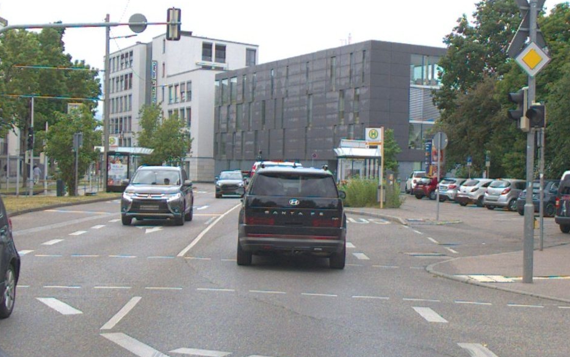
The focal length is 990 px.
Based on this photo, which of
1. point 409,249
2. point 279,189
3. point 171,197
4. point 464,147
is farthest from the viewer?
point 464,147

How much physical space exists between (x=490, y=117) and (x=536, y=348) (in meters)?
51.2

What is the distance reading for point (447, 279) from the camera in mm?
16331

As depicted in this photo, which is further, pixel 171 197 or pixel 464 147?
pixel 464 147

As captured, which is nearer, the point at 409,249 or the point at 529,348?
the point at 529,348

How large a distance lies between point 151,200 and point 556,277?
15017 millimetres

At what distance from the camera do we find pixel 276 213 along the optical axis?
52.4 feet

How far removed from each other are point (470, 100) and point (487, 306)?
48402mm

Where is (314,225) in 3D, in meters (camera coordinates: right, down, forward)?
(0.48, 0.71, 15.89)

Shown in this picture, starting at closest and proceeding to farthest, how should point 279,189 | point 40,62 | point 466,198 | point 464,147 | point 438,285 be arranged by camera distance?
point 438,285, point 279,189, point 466,198, point 464,147, point 40,62

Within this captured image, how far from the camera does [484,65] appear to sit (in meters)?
67.6

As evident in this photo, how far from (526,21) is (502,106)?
27.2 feet

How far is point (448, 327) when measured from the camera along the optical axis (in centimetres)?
1076

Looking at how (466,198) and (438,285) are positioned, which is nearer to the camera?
(438,285)

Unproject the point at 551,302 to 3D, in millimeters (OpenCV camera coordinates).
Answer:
(3742, 1653, 13740)

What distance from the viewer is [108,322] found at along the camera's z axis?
34.2 feet

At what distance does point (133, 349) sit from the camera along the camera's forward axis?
878 cm

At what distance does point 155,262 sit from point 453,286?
17.6 feet

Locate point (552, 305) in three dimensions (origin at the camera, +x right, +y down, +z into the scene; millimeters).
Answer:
(3644, 1652, 13341)

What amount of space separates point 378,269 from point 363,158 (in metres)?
31.8

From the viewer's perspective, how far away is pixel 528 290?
48.3ft

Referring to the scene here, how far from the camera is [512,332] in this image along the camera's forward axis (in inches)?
410

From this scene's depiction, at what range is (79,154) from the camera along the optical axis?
2016 inches
